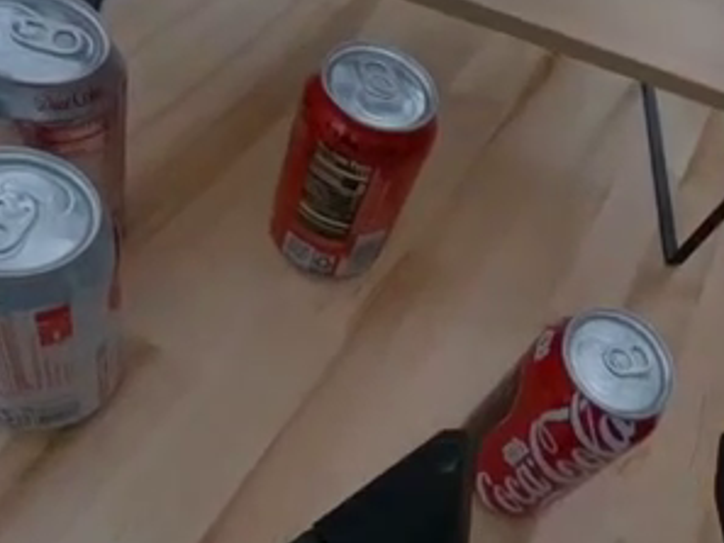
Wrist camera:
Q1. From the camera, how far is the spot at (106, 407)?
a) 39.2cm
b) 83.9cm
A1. a)

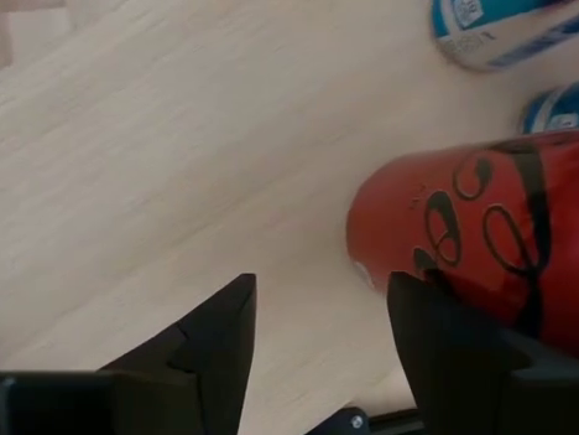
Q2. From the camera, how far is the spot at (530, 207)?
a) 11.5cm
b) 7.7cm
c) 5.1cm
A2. b)

